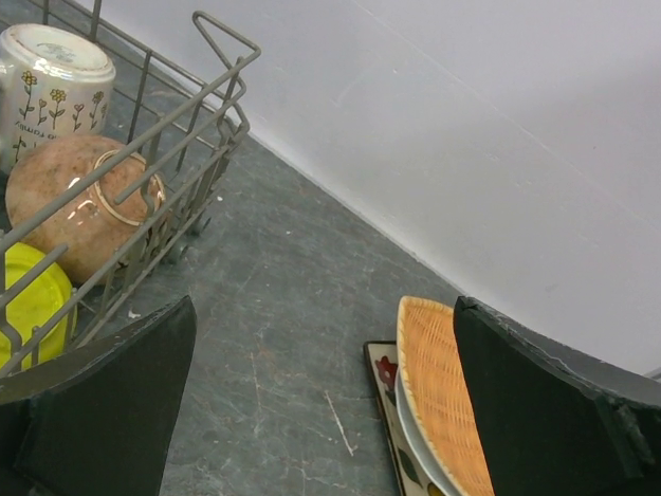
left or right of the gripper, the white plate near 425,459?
right

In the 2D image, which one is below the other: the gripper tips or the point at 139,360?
the point at 139,360

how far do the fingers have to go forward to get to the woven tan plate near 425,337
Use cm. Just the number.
17

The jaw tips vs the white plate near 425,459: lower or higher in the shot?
higher

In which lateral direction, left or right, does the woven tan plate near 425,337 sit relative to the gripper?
right

